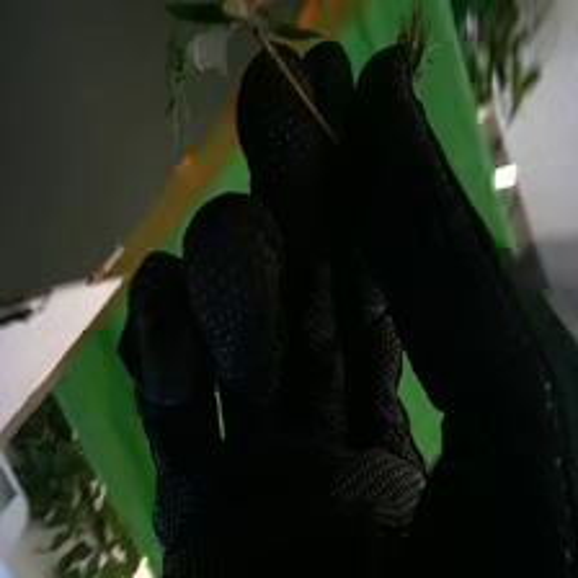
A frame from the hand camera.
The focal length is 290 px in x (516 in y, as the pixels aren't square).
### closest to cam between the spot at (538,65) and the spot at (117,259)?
It looks like the spot at (117,259) is nearer.

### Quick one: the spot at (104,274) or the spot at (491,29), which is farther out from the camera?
I'd go with the spot at (491,29).

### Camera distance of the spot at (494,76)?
I'd estimate 8.7ft.

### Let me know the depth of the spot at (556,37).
The depth is 7.6ft.

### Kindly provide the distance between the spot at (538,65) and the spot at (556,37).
About 0.5ft.

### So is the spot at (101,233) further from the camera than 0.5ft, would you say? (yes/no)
yes

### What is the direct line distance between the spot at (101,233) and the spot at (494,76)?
Roughly 10.9ft in a straight line.

